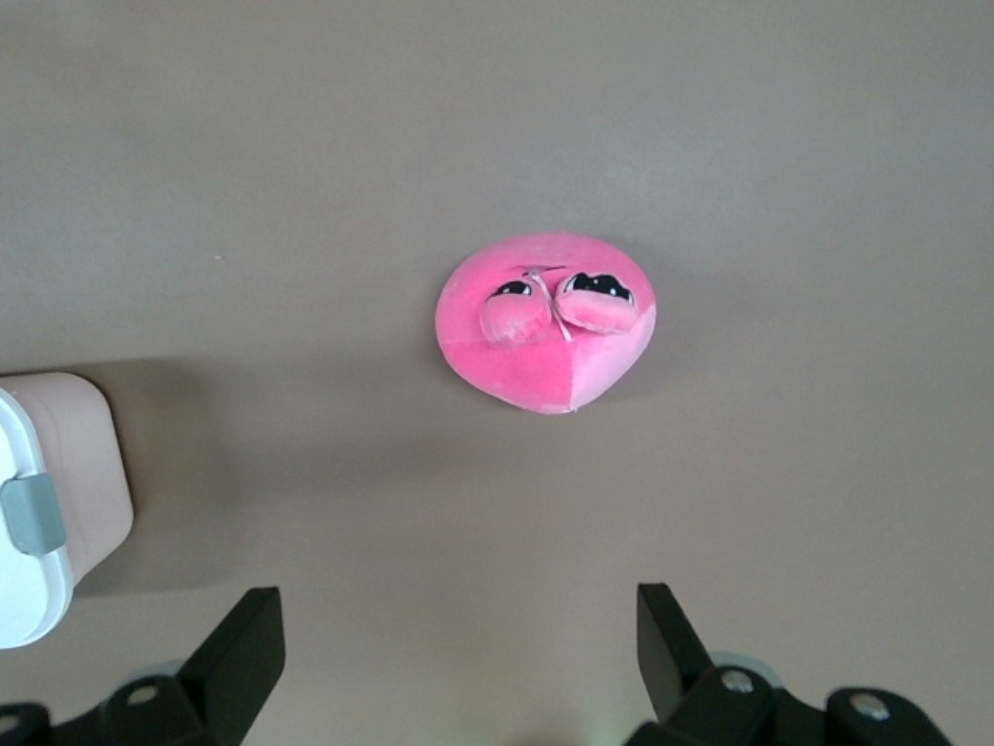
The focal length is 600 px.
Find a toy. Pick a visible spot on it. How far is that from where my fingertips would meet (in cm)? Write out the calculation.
Where the fingertips would meet: pixel (461, 594), depth ≈ 16.4 cm
Toy: pixel (547, 314), depth ≈ 40.3 cm
Ahead = object depth - fingertip depth = 40.3 - 16.4 = 23.9 cm
Right of the fingertips ≈ 4.2 cm
Down from the fingertips ≈ -10.0 cm
Distance = sqrt(ahead^2 + right^2 + down^2) = sqrt(23.9^2 + 4.2^2 + (-10.0)^2) = 26.2 cm
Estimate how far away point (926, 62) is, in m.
0.527
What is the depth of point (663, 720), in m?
0.087
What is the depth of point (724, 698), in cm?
9.9
